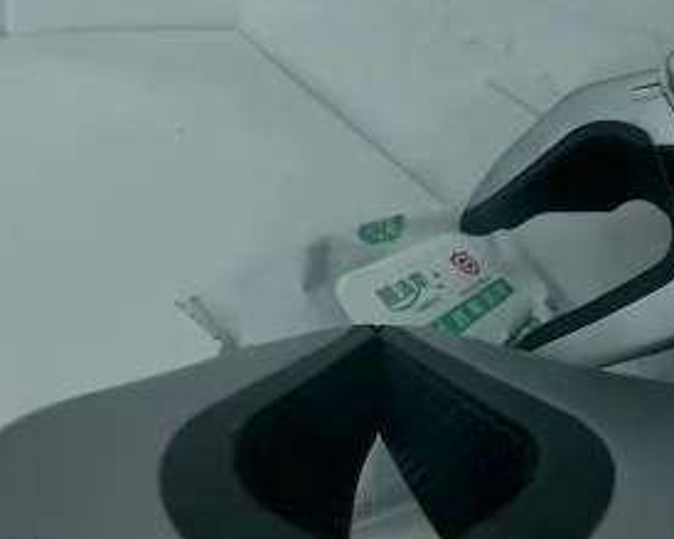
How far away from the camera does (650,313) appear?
0.104 meters

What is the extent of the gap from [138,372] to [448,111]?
275 mm

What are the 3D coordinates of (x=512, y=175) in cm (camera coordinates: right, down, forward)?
(8.0, -3.9, 15.3)

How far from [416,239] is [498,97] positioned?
139 mm

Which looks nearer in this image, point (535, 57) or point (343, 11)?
point (535, 57)

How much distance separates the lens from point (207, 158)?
255 millimetres

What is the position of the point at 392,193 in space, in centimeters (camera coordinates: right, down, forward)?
(4.3, -5.8, 28.5)

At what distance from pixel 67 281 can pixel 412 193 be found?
23.7 cm

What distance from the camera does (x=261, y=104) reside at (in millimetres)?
319

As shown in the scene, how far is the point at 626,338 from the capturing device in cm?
11.0

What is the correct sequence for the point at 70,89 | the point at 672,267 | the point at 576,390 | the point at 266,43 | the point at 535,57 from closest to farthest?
the point at 576,390
the point at 672,267
the point at 535,57
the point at 70,89
the point at 266,43

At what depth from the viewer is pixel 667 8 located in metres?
0.134

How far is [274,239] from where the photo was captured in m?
0.227

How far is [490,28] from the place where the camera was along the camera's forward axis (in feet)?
0.721

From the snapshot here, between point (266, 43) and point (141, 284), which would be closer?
point (141, 284)

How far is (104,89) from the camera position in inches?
10.68

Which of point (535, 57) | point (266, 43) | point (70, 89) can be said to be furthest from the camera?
point (266, 43)

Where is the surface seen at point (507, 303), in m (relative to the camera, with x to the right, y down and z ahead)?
(0.087, 0.021, 0.185)

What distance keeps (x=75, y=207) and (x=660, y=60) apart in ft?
1.218

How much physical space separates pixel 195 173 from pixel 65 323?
12.5 cm

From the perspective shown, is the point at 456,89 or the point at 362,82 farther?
the point at 362,82

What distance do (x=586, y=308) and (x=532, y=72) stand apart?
187 millimetres

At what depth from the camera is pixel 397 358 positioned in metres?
0.106
